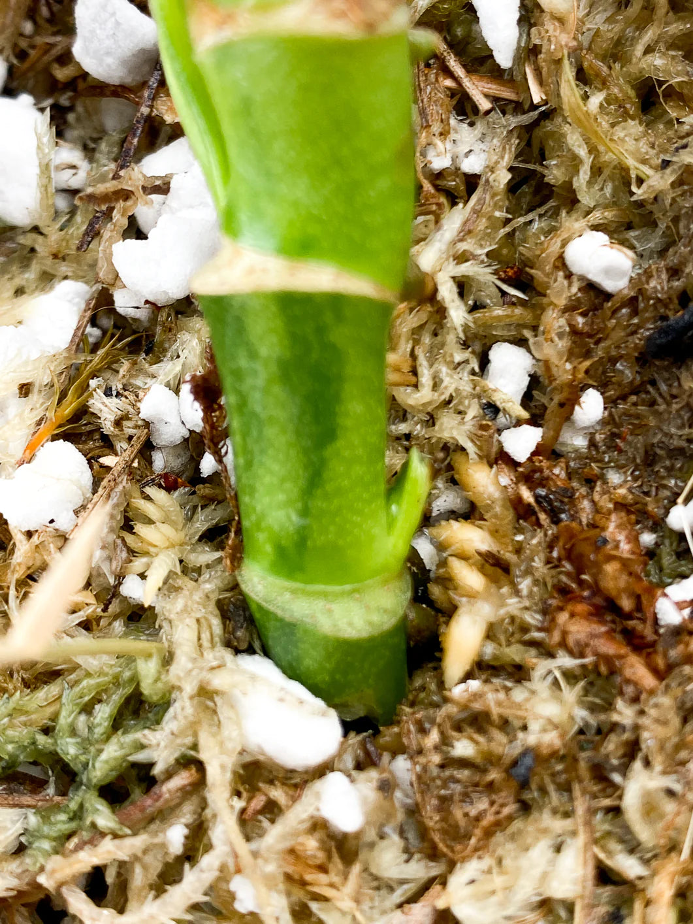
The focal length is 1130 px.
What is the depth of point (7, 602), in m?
0.062
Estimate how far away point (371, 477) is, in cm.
5.4
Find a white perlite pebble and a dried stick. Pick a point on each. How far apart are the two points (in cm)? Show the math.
White perlite pebble: pixel (172, 245), depth ≈ 6.2 cm
Dried stick: pixel (125, 153), depth ≈ 6.5 cm
Difference in the image plane ≈ 0.7 cm
Depth difference = 6.5 − 6.2 = 0.3 cm
Distance = √(difference in the image plane² + depth difference²) = √(0.7² + 0.3²) = 0.8 cm
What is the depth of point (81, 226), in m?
0.067
